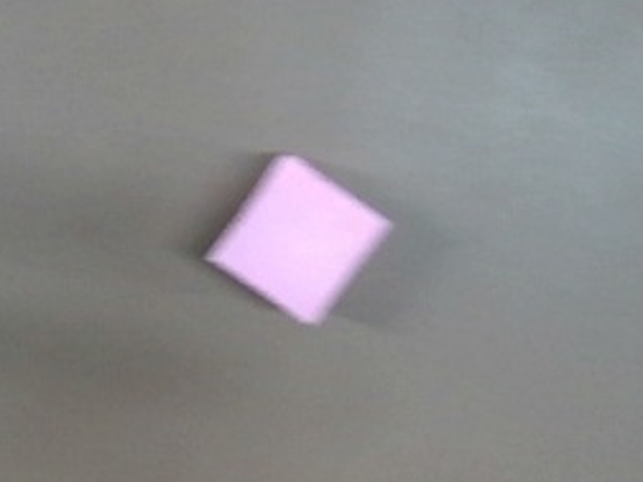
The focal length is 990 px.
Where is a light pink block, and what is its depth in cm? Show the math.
Position in the image: (299, 241)
Edges: (261, 294), (337, 186)
Apparent size = √((337 − 261)² + (294 − 186)²) = 132 px
True size ≈ 6.4 cm
Distance from the camera = focal length × true size ÷ apparent size = 990 × 6.4 ÷ 132 = 48.0 cm
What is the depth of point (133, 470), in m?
0.565
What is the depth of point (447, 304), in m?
0.539
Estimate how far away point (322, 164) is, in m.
0.529
